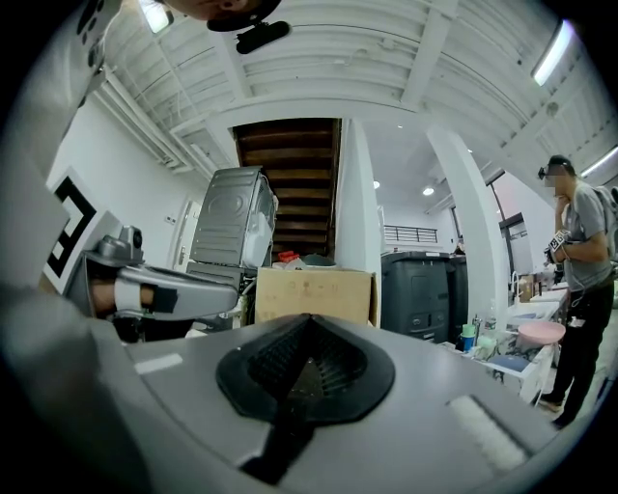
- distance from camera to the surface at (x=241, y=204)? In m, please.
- Roughly 1.004 m.
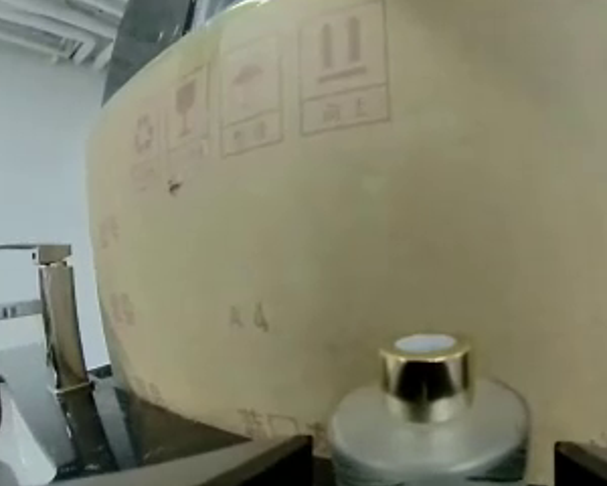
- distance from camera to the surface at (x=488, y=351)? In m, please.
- Roughly 0.123 m.
